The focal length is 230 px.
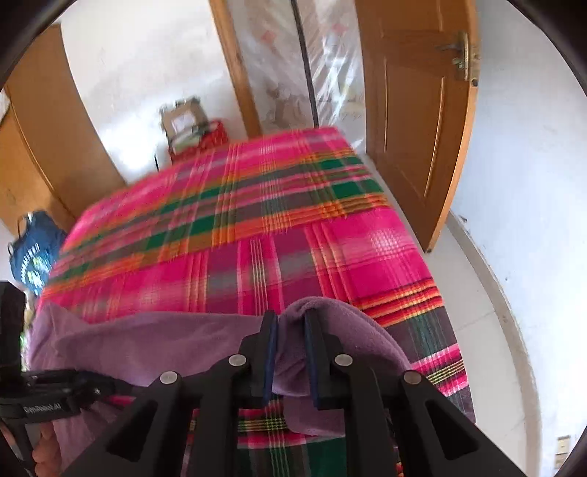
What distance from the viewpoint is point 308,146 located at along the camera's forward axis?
0.361 m

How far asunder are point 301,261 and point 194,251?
0.128m

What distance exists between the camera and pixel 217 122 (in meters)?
0.980

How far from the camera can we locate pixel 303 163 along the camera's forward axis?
32.3 cm

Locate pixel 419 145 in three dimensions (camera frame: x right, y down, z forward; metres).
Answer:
(0.561, -0.494, 0.789)

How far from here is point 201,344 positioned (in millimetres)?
140

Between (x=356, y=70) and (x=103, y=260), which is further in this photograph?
(x=356, y=70)

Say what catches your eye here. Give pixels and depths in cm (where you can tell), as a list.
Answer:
- fleece (330, 330)
- wooden door (415, 128): 77.1 cm
- blue bag (33, 253)
- cardboard box (183, 121): 89.7 cm
- wardrobe (37, 147)

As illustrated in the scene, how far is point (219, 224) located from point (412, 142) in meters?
0.990

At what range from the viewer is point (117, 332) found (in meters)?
0.146

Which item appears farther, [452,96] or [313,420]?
[452,96]

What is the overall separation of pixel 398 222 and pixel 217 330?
205mm

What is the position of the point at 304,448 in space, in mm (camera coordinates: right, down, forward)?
(9, 133, 115)

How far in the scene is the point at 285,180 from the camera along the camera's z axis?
301mm

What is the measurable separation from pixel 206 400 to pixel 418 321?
0.163 meters

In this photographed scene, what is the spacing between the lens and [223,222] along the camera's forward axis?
0.269 meters

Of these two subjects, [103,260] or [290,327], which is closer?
[290,327]

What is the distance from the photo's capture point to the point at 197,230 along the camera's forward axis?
26.9cm
